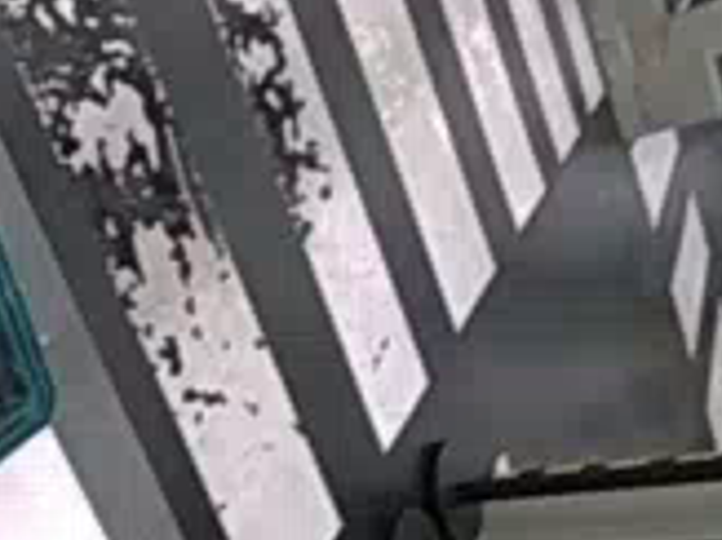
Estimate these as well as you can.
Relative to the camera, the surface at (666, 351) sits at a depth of 6.26 meters.
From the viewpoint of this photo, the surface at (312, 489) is 2.22 meters away.
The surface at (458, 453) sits 3.02 meters from the camera.
